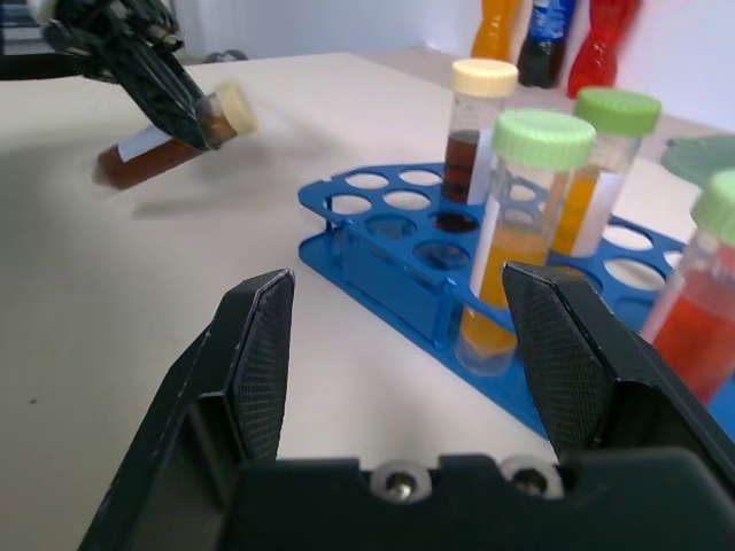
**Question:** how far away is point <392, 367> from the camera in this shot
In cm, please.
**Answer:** 21.3

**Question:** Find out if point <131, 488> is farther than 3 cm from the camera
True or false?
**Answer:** True.

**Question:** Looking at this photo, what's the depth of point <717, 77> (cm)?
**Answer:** 54.4

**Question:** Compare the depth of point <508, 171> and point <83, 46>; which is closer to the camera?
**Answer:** point <508, 171>

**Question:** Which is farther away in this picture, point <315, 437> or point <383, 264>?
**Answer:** point <383, 264>

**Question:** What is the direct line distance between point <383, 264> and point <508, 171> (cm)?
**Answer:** 8.7

